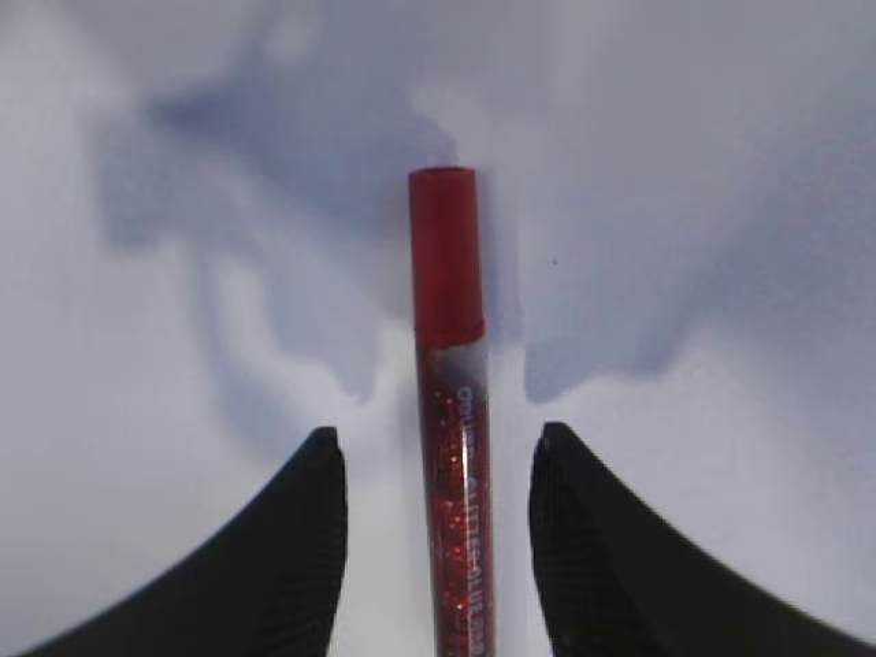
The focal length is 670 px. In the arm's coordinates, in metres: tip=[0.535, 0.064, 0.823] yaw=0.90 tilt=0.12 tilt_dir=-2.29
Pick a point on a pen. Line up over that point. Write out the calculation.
Pen: at (451, 412)
Where the gripper would land: (441, 403)
Gap right in the picture ≈ 0.003 m
Gap up in the picture ≈ -0.002 m
Picture right, in the arm's axes = (cos(yaw), sin(yaw)) = (cos(0.90), sin(0.90)) = (0.622, 0.783)
Picture up, in the arm's axes = (-sin(yaw), cos(yaw)) = (-0.783, 0.622)
Move = gap right × picture right + gap up × picture up = 0.003 × (0.622, 0.783) + (-0.002) × (-0.783, 0.622) = (0.003, 0.001) m
Target = tip + move = (0.535, 0.064) + (0.003, 0.001) = (0.538, 0.065) m
Distance to move = √(0.003² + 0.001²) = 0.003 m
Lined up to begin with (within 0.02 m)? 0.003 < 0.02, so yes
